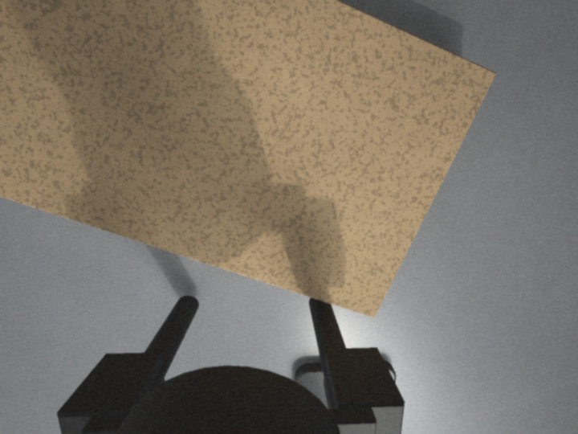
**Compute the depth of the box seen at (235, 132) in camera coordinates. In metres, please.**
0.137 m

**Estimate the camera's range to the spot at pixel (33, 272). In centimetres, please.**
18.1 cm

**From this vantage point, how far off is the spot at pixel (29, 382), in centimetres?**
20.1 cm

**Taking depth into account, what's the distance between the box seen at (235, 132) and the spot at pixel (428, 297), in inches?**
6.4 in

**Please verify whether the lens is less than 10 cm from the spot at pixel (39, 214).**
No

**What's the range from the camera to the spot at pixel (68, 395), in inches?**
8.1 in

